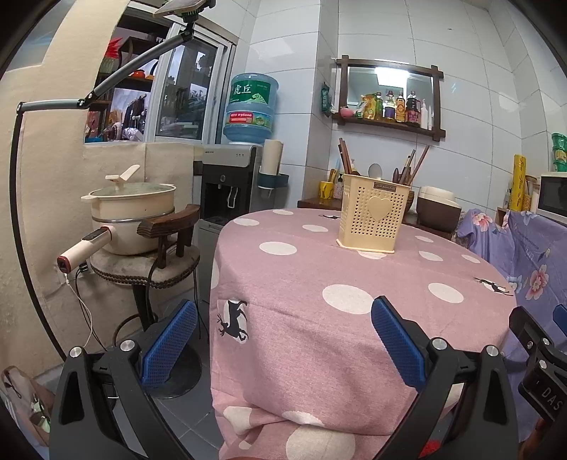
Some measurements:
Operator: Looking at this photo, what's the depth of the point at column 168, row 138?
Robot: 89.5 cm
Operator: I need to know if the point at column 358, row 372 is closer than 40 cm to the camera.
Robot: yep
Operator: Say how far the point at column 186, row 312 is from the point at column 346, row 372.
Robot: 15.8 cm
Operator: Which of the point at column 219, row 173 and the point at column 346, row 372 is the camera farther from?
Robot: the point at column 219, row 173
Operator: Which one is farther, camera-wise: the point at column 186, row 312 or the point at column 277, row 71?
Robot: the point at column 277, row 71
